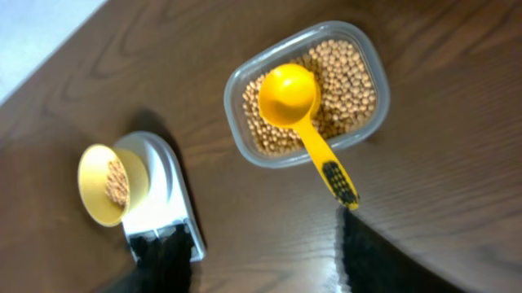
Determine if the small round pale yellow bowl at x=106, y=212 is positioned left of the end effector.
yes
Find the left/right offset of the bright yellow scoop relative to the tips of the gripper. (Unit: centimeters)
3 cm right
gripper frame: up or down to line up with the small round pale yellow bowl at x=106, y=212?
down
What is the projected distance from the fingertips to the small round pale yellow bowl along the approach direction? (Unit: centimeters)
26 cm
